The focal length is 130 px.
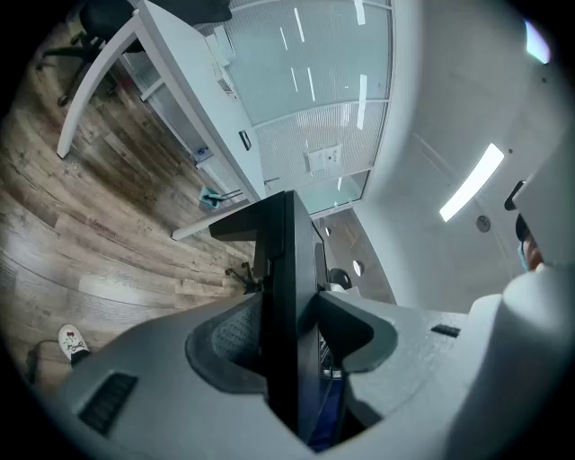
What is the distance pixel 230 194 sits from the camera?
1.544m

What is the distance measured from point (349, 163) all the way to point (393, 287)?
2.618 meters

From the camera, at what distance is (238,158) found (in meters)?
0.516

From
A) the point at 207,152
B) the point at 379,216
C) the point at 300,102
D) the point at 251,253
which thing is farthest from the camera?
the point at 379,216

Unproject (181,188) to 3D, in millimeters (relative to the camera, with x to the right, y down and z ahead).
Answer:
(-964, -369, 1010)

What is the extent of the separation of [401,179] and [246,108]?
3052mm

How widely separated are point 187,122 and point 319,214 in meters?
2.736

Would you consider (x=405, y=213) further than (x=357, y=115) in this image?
Yes

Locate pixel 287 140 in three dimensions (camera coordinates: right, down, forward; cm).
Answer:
(-1.4, -101.8, 139.7)

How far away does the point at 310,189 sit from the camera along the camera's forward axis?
223.5 cm

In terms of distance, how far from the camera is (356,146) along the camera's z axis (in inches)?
64.02

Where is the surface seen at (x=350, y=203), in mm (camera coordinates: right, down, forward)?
(1394, -582, 2888)

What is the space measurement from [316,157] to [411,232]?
2.696m

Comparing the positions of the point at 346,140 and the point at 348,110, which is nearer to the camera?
the point at 348,110

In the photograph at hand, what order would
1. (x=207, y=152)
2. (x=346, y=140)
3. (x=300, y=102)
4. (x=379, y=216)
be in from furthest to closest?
1. (x=379, y=216)
2. (x=346, y=140)
3. (x=207, y=152)
4. (x=300, y=102)

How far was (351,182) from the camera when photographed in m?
2.359

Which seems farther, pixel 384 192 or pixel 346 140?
pixel 384 192

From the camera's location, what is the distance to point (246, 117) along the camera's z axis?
0.993 metres

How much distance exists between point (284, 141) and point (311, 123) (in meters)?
0.363

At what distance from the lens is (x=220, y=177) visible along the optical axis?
4.982 feet

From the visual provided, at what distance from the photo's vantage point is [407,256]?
7.994 ft

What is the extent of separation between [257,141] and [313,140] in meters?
0.694

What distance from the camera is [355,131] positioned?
4.644ft
